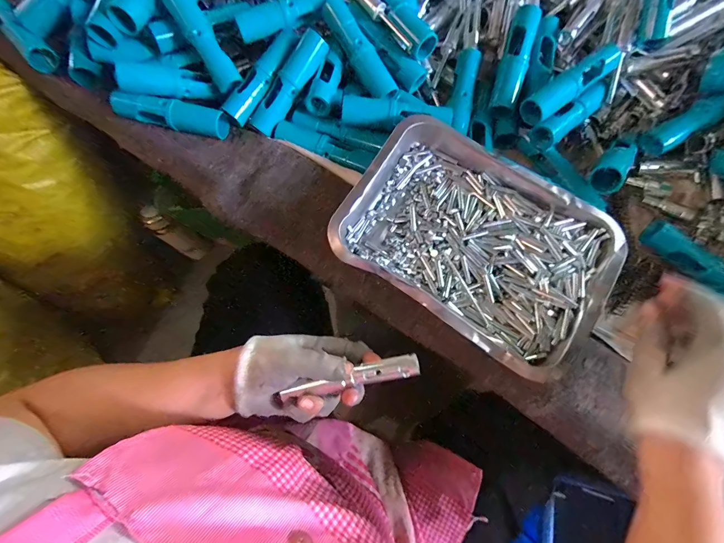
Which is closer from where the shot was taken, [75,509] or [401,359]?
[75,509]

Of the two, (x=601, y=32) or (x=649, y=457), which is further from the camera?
(x=601, y=32)

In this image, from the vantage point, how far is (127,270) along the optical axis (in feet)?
2.629

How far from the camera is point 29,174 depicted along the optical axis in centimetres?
53.0

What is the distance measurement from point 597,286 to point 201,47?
0.477m

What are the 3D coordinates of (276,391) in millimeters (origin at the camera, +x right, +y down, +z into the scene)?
(-75, 106, 295)

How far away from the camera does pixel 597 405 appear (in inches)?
12.28

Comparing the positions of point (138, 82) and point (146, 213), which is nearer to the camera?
point (138, 82)

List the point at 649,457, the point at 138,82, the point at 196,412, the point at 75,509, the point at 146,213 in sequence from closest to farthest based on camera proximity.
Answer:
1. the point at 75,509
2. the point at 649,457
3. the point at 196,412
4. the point at 138,82
5. the point at 146,213

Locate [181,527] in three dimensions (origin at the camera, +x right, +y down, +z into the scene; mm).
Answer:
(-108, 153, 199)

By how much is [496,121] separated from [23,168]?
698mm

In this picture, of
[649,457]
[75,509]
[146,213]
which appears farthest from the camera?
[146,213]

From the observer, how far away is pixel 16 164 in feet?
1.730

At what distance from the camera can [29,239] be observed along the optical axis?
627 mm

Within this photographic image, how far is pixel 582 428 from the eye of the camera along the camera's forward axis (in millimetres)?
318

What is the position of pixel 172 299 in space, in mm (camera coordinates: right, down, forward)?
(-523, 76, 919)

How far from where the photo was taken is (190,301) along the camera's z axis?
3.144ft

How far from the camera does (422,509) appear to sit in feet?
1.380

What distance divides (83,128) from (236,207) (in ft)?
1.269

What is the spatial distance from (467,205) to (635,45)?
27.9 centimetres

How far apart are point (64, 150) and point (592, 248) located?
754 mm

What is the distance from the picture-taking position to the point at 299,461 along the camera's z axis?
0.289 meters

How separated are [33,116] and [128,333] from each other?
0.566 metres
